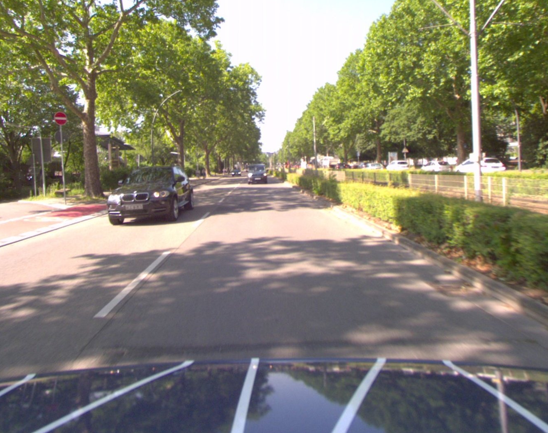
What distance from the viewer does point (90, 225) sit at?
12237 mm

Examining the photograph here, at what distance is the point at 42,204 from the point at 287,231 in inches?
574

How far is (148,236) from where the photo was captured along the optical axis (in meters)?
9.44

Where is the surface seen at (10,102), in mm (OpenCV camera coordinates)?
(-19182, -8279, 25453)

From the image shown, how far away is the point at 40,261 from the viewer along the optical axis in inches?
293

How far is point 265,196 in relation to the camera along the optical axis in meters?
20.1

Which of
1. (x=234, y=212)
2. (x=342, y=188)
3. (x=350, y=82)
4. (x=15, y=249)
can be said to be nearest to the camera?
(x=15, y=249)

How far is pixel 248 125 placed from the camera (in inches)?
2861

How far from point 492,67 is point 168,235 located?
34.0 m

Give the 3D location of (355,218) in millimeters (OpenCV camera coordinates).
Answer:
(2347, 11, 11110)

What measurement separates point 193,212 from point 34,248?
19.7ft

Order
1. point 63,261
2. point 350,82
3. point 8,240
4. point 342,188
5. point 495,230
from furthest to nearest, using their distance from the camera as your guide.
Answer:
point 350,82, point 342,188, point 8,240, point 63,261, point 495,230

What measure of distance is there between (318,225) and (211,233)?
2957mm

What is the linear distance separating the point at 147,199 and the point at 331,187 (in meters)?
7.18

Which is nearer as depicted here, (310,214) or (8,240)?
(8,240)

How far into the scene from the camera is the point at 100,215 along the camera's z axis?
14472mm

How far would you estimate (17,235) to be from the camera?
10.3m

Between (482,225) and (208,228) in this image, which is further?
(208,228)

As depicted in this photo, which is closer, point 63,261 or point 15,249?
point 63,261

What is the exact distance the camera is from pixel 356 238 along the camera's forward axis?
8.51 metres

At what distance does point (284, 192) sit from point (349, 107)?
4743 centimetres

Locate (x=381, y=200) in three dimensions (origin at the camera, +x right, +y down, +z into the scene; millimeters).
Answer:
(2436, -403, 8666)

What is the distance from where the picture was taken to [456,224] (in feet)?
18.1
